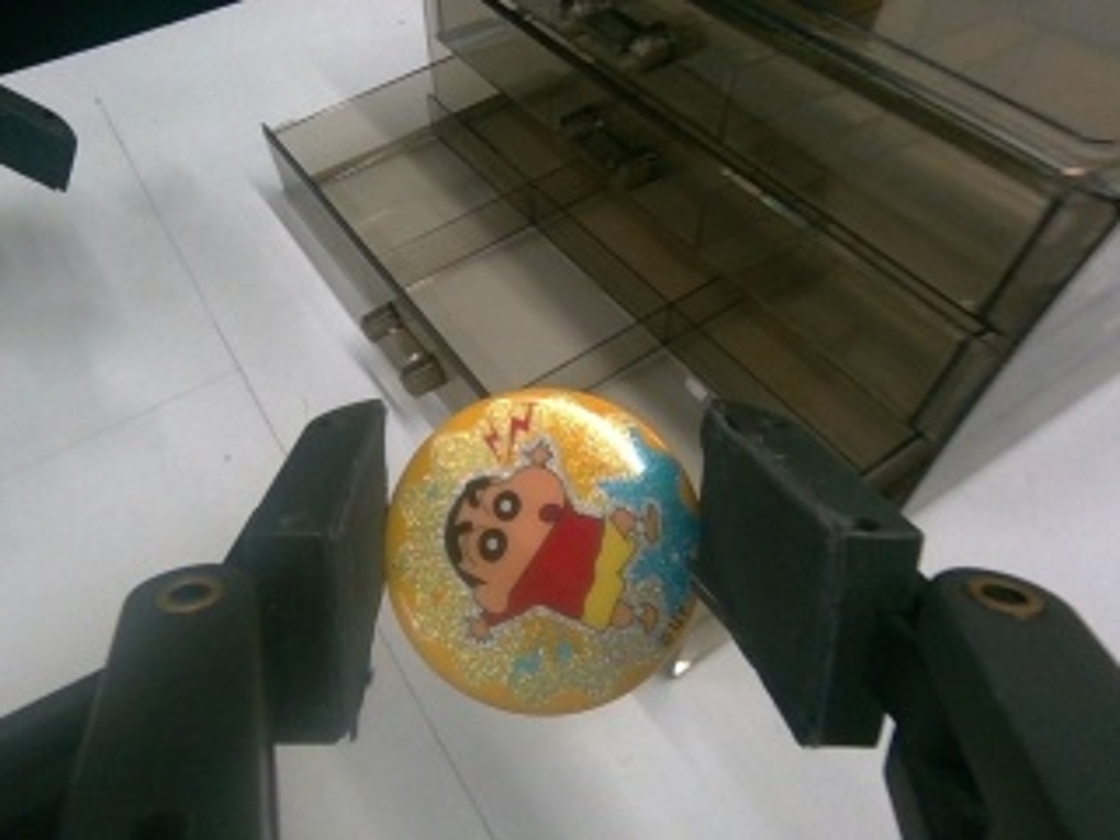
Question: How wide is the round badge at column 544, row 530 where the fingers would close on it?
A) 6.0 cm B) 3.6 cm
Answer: B

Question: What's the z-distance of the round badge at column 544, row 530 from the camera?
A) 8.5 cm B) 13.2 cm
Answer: A

